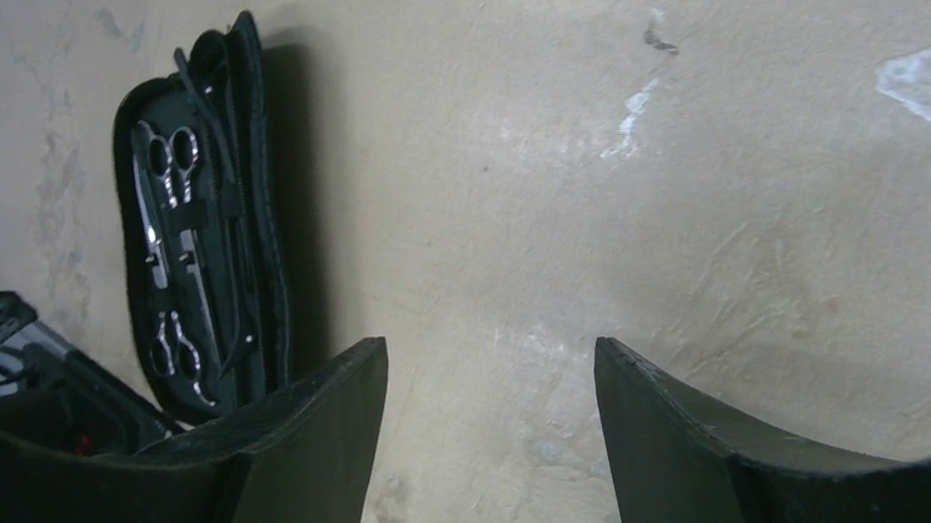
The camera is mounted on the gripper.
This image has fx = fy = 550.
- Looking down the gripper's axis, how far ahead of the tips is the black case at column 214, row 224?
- Approx. 12.6 cm
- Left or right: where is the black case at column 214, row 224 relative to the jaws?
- Left
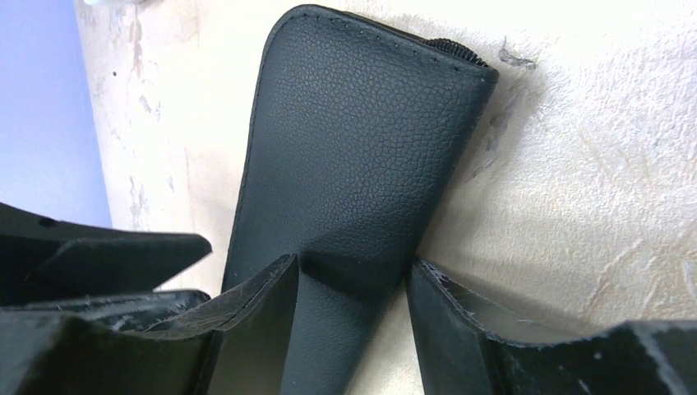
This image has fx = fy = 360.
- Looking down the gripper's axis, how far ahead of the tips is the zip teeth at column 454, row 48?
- Approx. 2.8 cm
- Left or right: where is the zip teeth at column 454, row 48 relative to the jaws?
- Right
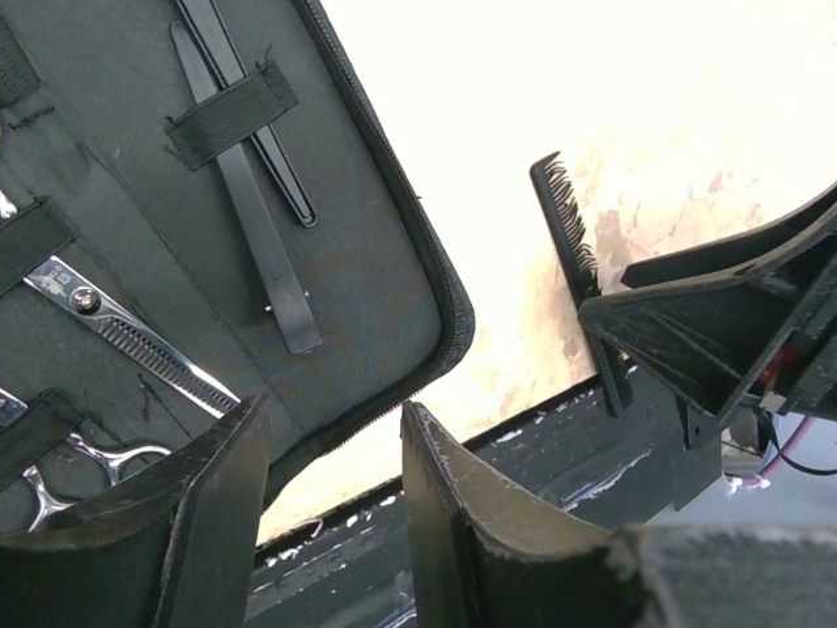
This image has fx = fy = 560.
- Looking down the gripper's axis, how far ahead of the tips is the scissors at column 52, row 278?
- Approx. 4.7 cm
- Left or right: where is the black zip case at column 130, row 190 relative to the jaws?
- Left
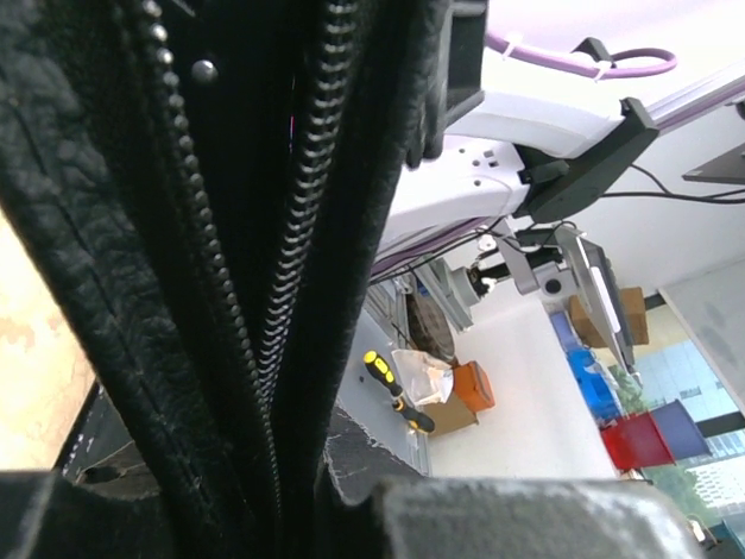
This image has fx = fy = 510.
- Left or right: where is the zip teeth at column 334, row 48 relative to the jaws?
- Right
